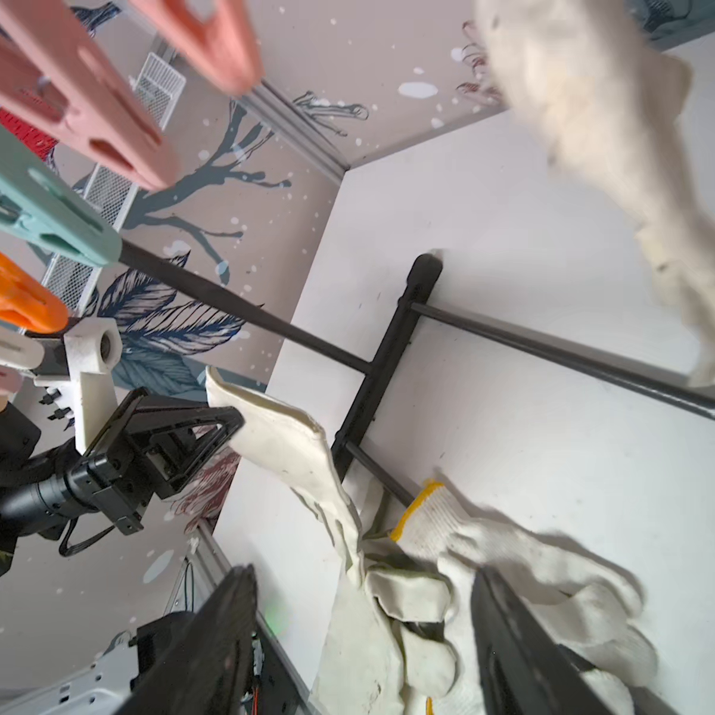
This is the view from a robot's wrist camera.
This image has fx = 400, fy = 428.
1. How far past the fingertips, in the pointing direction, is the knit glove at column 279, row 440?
The knit glove at column 279, row 440: 0.186m.
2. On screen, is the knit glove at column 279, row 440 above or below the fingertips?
In the camera image, the knit glove at column 279, row 440 is above the fingertips.
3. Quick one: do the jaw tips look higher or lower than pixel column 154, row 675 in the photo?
In the photo, the jaw tips appear higher than pixel column 154, row 675.
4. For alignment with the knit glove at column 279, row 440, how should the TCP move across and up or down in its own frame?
It's 0.063m to the left and 0.107m down.
